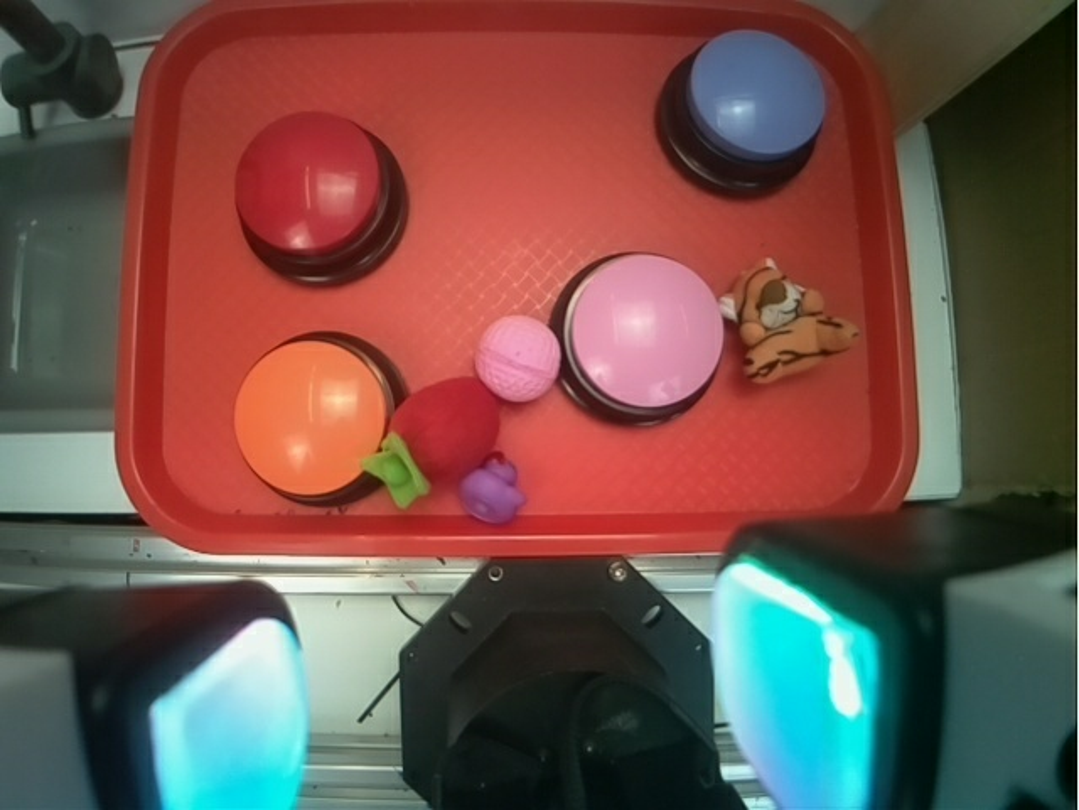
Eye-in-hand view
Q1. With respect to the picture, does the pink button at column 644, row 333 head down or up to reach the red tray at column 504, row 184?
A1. Up.

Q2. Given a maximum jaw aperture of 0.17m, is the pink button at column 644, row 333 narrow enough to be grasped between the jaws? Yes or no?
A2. Yes.

